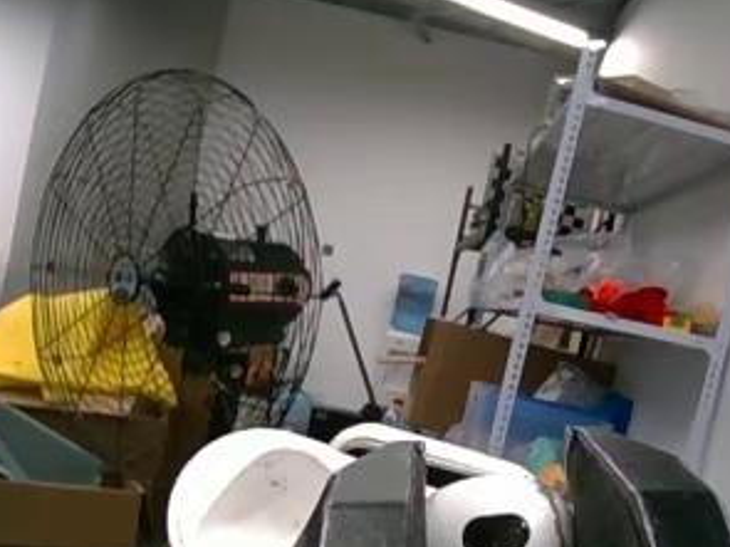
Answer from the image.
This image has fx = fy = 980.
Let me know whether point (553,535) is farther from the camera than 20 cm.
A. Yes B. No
B
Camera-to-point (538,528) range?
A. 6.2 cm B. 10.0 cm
B
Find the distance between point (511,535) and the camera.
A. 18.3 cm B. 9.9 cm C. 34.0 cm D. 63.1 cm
B
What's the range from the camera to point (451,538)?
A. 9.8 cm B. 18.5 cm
A
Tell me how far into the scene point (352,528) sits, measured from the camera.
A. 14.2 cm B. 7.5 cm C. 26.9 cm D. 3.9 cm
B
